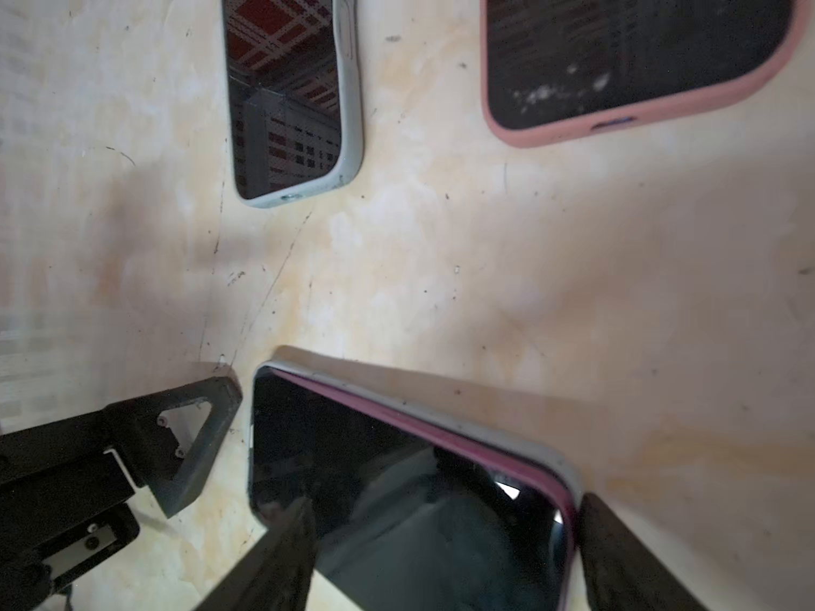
If the image were rotated by two quarter turns, would the pink case seen at column 702, row 99 sit on the right or left? left
If the gripper was sweeping rightward in the camera view to line up with the phone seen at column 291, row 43 and stopped now, which describes its error, overshot or stopped short? overshot
If the wrist camera were remounted upside down, on which side of the phone would the gripper show up in its photos, left or right? left
